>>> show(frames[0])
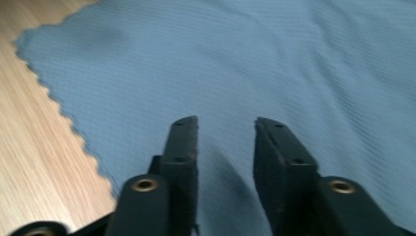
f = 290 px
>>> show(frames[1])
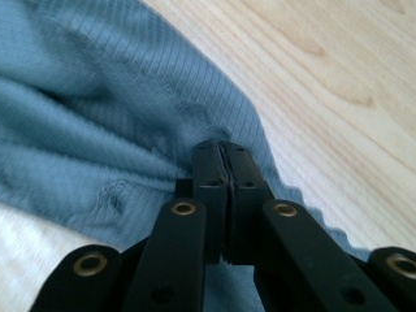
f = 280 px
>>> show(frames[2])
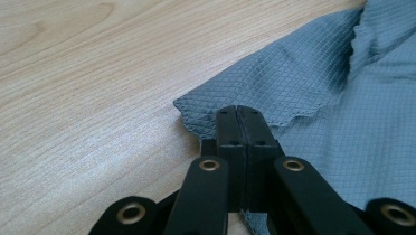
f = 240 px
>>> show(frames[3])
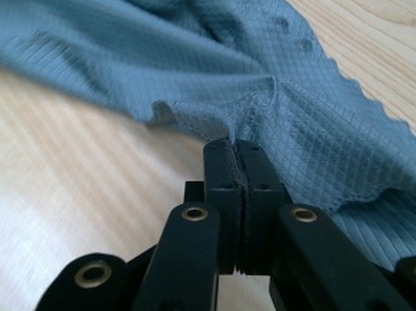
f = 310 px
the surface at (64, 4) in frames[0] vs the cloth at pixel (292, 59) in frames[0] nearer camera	cloth at pixel (292, 59) in frames[0]
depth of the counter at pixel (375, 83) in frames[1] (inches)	5.6
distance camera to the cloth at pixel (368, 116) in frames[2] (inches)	5.5
